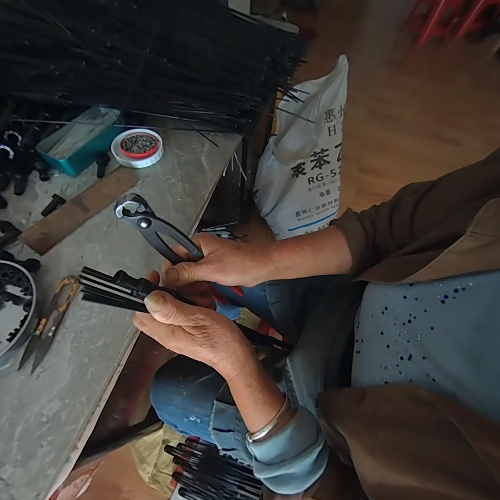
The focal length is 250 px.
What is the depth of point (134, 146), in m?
0.462
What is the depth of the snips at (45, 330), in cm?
32.2
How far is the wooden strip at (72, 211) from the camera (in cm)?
39.7
